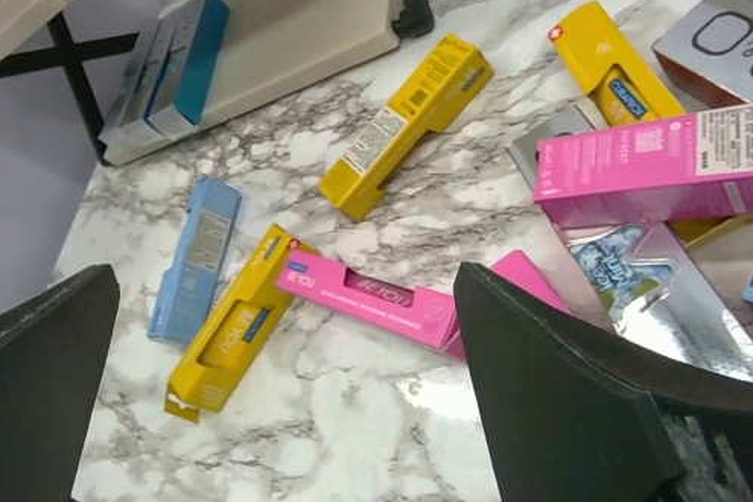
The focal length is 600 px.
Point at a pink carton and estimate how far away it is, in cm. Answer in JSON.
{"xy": [717, 163], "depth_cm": 25.6}
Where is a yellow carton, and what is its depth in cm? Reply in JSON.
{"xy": [452, 75], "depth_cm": 44.1}
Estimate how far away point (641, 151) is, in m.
0.280
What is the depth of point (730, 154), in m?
0.254
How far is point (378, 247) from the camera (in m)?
0.461
